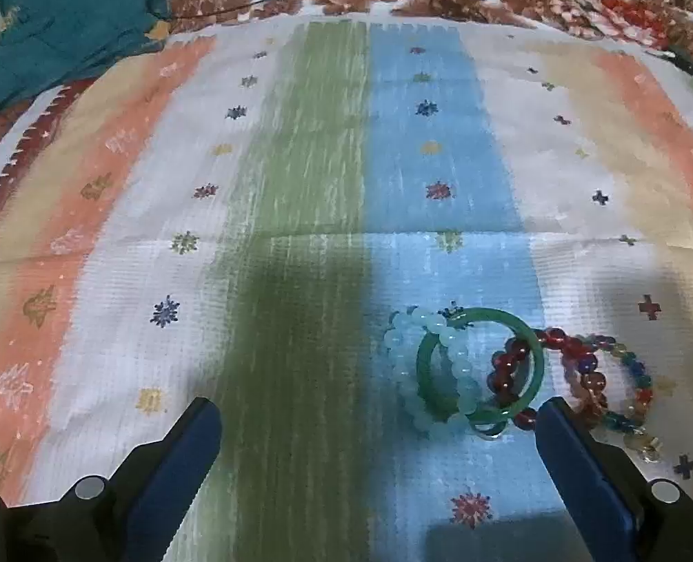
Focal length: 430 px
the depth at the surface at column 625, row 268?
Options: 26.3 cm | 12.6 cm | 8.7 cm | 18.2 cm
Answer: 26.3 cm
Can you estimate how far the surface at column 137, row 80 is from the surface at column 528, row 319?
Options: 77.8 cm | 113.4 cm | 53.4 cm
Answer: 53.4 cm
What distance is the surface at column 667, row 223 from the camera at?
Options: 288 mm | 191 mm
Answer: 288 mm
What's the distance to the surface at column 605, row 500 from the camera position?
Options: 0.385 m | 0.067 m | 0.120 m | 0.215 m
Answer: 0.067 m
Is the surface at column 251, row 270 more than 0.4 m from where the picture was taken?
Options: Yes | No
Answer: No
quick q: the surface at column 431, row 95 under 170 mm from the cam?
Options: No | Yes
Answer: No
